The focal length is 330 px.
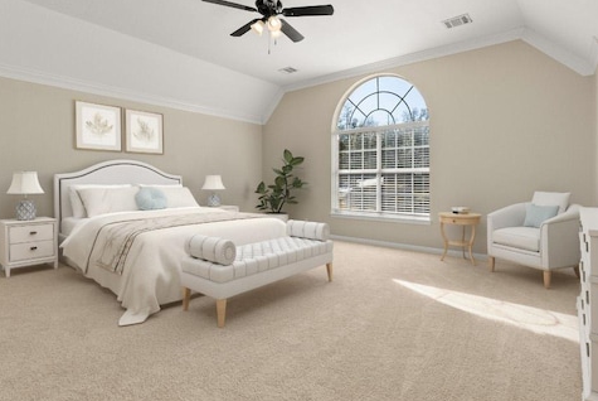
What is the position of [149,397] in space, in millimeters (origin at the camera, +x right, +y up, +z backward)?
(-758, -999, -1779)

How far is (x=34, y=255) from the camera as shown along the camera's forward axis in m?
4.13

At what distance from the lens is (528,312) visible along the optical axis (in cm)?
274

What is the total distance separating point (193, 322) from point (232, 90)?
4693 millimetres

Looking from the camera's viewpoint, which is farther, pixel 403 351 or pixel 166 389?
pixel 403 351

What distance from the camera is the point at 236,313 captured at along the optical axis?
9.37 ft

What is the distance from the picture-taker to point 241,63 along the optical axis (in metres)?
5.51

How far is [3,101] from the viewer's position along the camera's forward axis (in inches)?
166

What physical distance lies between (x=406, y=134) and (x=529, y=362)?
156 inches

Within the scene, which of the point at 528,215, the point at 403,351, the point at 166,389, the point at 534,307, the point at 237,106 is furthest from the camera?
the point at 237,106

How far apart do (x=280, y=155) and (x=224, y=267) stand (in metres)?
4.64

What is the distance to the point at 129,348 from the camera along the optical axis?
7.53 ft

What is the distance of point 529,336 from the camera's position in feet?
7.67

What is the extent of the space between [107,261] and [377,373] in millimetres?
2584

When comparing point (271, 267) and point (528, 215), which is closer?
point (271, 267)

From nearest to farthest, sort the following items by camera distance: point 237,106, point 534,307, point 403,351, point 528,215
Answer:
1. point 403,351
2. point 534,307
3. point 528,215
4. point 237,106

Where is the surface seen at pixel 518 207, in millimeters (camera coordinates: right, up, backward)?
(2725, -77, -3969)

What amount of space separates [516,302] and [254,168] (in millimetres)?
5425

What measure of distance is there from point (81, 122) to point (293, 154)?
11.7 ft

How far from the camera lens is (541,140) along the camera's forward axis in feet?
13.1

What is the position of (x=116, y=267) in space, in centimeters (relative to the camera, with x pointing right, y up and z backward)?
(-161, -59, -304)

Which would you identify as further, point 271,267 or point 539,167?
point 539,167

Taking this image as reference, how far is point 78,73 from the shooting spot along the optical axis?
15.3 feet
